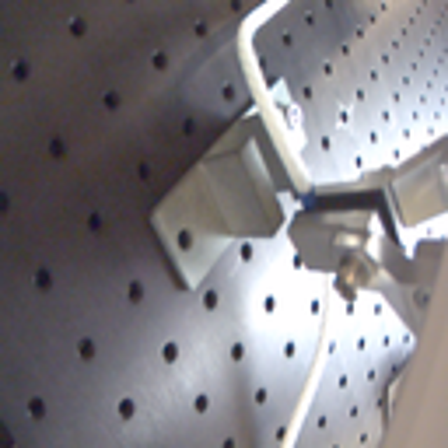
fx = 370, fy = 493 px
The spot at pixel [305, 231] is 4.6 centimetres above the tabletop.
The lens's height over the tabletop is 13.0 centimetres.
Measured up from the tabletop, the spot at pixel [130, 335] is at 0.0 centimetres.
